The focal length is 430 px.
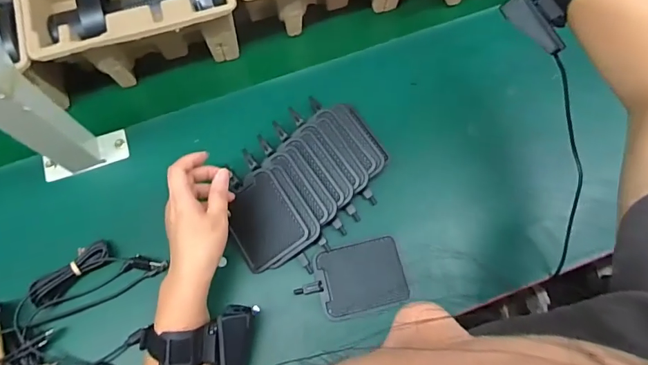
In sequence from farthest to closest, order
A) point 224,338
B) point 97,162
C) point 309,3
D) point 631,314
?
1. point 309,3
2. point 97,162
3. point 224,338
4. point 631,314

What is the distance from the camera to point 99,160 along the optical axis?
0.518m

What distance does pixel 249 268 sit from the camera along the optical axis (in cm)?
48.2

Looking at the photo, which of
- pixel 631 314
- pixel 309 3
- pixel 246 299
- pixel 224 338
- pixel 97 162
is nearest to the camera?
pixel 631 314

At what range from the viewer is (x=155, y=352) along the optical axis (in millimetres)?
393

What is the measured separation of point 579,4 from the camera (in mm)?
374

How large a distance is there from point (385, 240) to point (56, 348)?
14.68 inches

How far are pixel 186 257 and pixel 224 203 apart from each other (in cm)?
6.6

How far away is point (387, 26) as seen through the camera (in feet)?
2.005

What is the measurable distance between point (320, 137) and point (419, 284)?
203 millimetres

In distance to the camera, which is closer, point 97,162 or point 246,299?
point 246,299

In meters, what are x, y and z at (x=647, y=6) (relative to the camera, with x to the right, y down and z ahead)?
(0.252, -0.137, 0.336)

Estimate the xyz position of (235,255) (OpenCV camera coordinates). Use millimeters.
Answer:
(-99, 82, 487)

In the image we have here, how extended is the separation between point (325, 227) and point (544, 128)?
0.299 metres

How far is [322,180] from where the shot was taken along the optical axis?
1.619 feet

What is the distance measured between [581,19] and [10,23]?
22.64 inches

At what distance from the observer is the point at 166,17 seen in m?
0.477

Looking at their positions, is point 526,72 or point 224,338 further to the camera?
point 526,72

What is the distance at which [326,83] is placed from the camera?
55.5cm

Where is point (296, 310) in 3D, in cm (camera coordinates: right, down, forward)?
(-3.0, 13.8, 46.9)

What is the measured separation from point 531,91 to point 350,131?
0.233 meters

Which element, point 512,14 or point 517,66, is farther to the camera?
point 517,66

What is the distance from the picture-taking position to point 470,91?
0.568 meters
